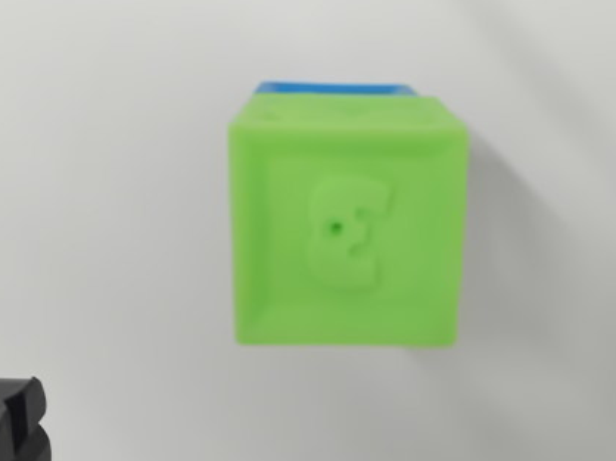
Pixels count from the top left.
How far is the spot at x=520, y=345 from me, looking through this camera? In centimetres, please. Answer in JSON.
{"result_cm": 29.2}
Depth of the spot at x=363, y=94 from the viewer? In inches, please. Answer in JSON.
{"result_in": 9.5}
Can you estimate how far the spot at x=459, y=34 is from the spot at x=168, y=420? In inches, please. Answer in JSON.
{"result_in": 7.4}
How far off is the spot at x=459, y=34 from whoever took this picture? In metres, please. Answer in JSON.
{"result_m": 0.256}
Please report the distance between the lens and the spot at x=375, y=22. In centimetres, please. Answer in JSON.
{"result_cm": 25.6}
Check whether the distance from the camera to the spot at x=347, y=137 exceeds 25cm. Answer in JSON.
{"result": false}
